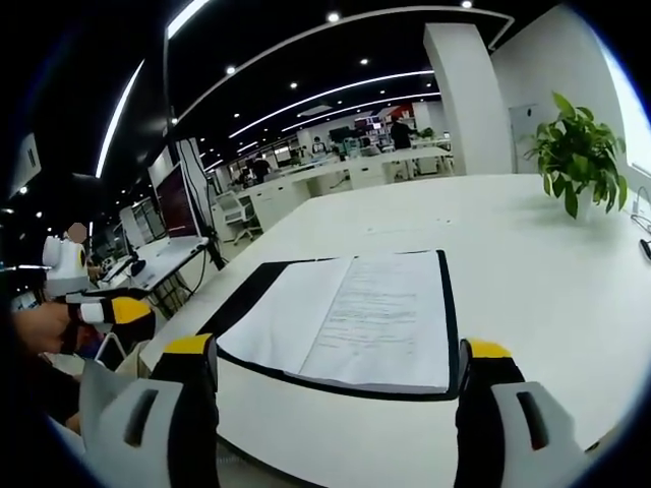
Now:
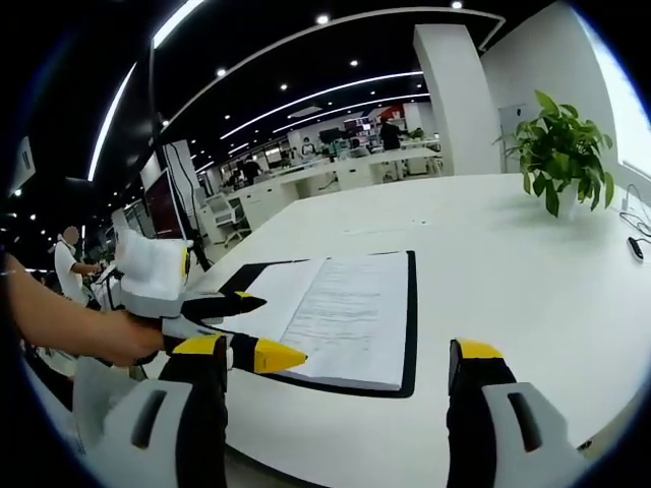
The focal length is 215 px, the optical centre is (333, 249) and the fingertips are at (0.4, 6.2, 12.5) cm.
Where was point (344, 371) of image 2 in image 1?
[390, 376]
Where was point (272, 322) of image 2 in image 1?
[302, 325]
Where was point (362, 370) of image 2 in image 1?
[409, 375]
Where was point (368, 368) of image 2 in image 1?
[414, 372]
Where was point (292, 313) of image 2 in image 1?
[324, 315]
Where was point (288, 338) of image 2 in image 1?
[322, 342]
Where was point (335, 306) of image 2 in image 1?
[369, 307]
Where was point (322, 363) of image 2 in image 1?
[365, 368]
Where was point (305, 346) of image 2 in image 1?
[343, 350]
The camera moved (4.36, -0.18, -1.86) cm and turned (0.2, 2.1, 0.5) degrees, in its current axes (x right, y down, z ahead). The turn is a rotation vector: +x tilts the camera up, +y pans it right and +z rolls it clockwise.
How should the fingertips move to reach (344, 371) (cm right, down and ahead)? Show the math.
Same point in image 1: (390, 376)
Lens distortion: too large to triangulate
Estimated depth: about 22.7 cm
Right of the camera: about 1.3 cm
Down from the camera: about 14.6 cm
Offset = (right, down, depth) - fingertips = (1.3, 14.6, 22.7) - (0.4, 6.2, 12.5) = (0.9, 8.4, 10.2) cm
Is that point where the fingertips would close? no
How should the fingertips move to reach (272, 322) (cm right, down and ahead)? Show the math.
Same point in image 1: (302, 325)
Lens distortion: too large to triangulate
Estimated depth: about 34.7 cm
Right of the camera: about -10.7 cm
Down from the camera: about 12.7 cm
Offset = (right, down, depth) - fingertips = (-10.7, 12.7, 34.7) - (0.4, 6.2, 12.5) = (-11.1, 6.5, 22.2) cm
Is that point where the fingertips would close? no
